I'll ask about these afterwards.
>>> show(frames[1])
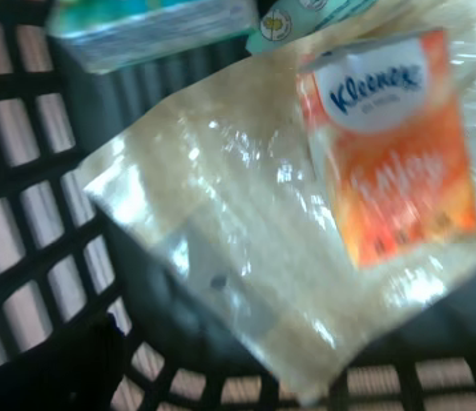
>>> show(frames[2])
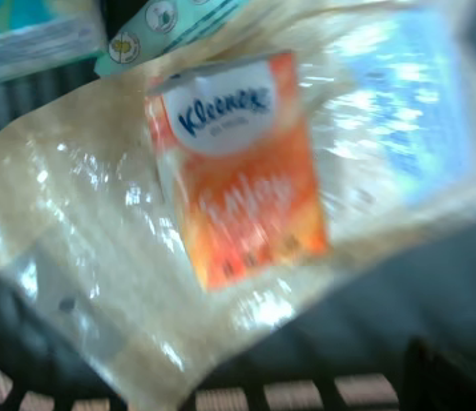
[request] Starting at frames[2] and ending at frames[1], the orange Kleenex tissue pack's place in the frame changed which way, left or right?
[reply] right
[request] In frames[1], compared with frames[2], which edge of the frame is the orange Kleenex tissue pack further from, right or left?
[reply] left
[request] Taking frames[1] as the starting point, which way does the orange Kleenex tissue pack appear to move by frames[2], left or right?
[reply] left
